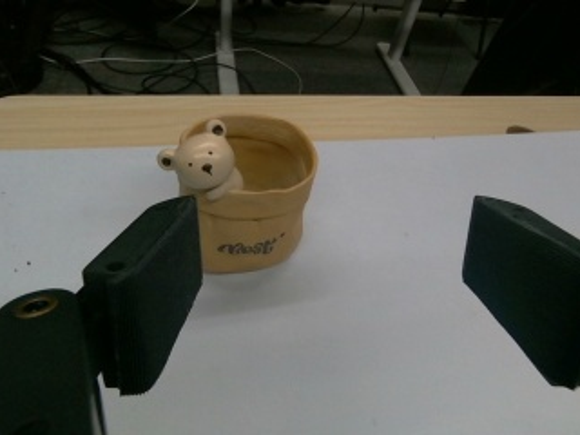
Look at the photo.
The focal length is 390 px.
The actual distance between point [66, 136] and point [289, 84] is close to 124.4 cm.
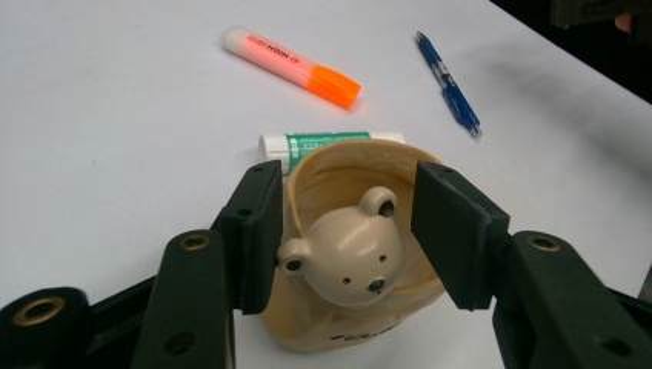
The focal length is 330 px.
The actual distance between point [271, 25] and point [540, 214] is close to 28.3 cm.
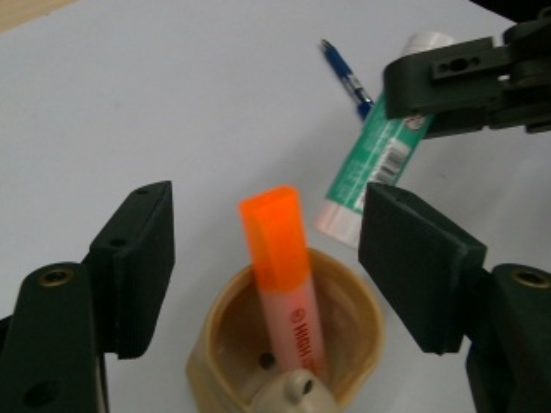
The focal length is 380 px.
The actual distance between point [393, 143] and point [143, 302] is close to 12.6 cm.
